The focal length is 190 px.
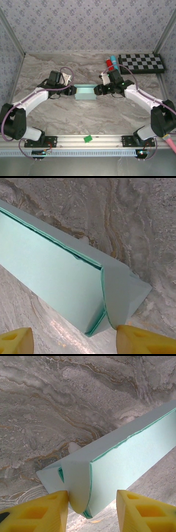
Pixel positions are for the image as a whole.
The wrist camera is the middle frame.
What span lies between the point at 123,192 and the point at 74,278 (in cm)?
15.3

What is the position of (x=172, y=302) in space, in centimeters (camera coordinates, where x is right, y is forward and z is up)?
(8.2, 19.2, -3.6)

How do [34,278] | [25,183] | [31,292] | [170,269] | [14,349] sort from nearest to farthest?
1. [14,349]
2. [34,278]
3. [170,269]
4. [31,292]
5. [25,183]

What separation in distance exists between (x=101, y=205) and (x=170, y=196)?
0.077 metres

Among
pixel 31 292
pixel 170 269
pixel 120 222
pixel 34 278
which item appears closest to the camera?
pixel 34 278

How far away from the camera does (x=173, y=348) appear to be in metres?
0.073

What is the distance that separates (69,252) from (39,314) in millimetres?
165

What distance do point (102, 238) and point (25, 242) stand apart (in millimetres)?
114

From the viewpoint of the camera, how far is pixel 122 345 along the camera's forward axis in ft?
0.283

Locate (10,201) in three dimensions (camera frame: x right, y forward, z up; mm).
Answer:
(-128, 305, 106)

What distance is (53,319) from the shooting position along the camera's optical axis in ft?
0.802

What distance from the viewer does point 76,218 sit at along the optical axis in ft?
0.816

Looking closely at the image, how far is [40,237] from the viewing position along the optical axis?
0.129 m

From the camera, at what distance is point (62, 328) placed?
0.238 metres

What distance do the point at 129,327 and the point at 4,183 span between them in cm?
33.0

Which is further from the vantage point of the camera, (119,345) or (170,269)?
(170,269)

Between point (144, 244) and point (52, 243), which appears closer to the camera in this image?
point (52, 243)

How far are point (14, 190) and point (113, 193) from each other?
17.5 centimetres

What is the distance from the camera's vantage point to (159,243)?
20.3 cm

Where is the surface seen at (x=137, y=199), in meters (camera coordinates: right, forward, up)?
(0.056, 0.218, 0.075)

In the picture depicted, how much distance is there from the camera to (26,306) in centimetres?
26.5

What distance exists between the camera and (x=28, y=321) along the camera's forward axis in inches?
10.26
